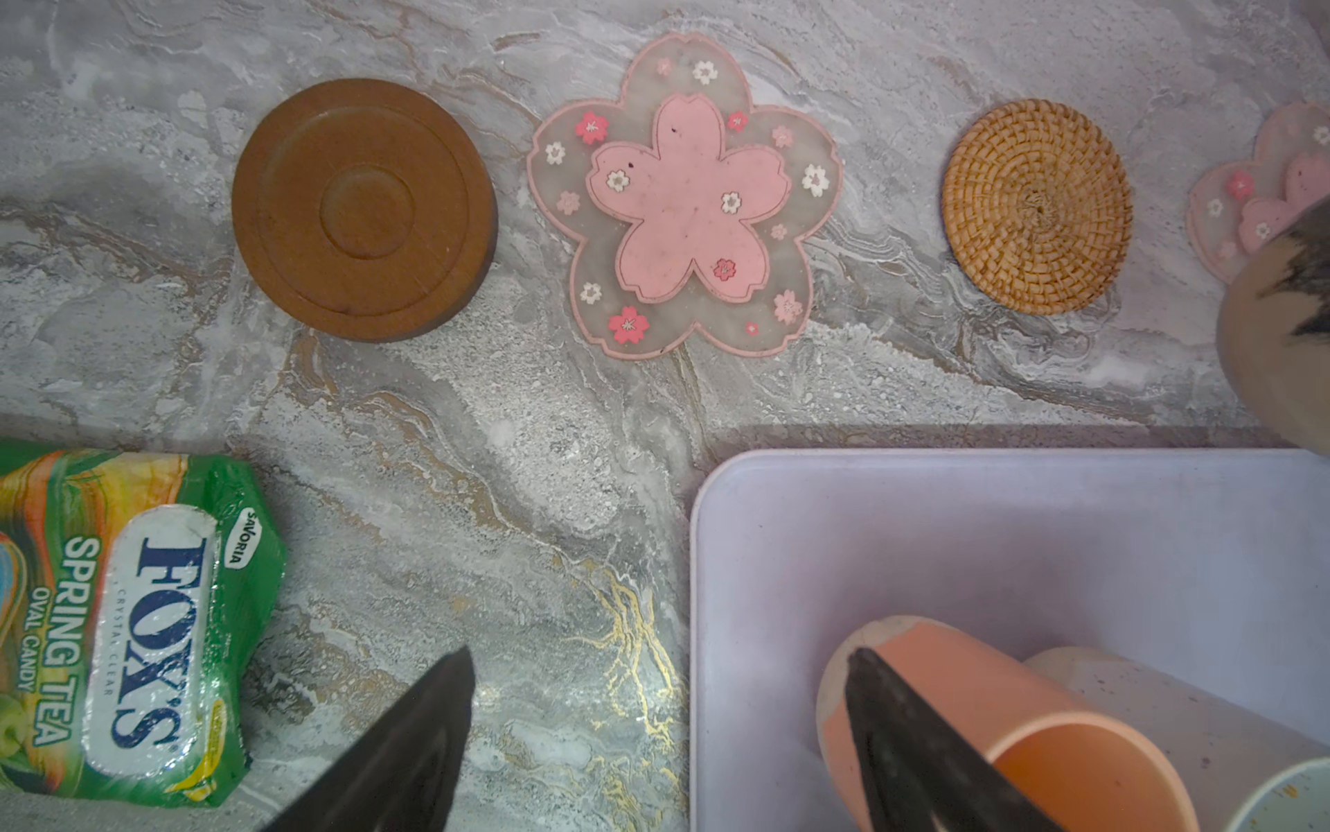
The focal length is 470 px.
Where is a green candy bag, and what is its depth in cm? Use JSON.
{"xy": [140, 547], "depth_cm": 18.1}
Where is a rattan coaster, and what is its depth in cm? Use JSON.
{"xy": [1036, 192], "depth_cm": 24.7}
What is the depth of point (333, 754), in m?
0.21
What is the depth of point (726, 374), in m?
0.23
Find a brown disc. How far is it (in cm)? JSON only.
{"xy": [362, 192], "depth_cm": 21.0}
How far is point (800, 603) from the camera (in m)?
0.23
